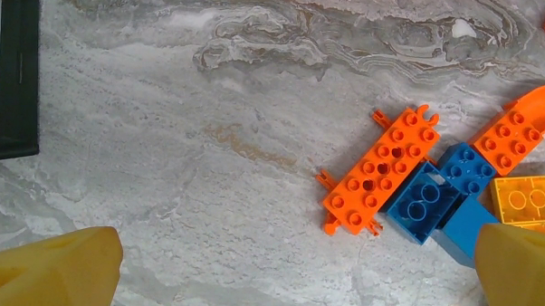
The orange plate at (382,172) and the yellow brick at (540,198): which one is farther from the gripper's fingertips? The yellow brick.
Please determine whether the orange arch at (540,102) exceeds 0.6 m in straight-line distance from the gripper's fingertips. Nope.
